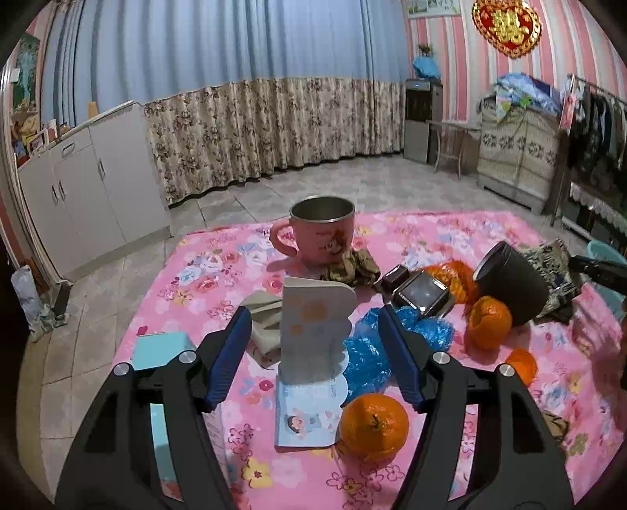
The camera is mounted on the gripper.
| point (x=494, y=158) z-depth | 1.6 m |
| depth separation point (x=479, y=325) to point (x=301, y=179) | 1.9 m |
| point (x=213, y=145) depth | 1.8 m |
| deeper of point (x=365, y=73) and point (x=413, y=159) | point (x=413, y=159) |
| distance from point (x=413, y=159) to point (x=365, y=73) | 1.2 m |
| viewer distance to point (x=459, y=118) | 2.1 m |
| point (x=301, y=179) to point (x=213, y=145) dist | 0.8 m |
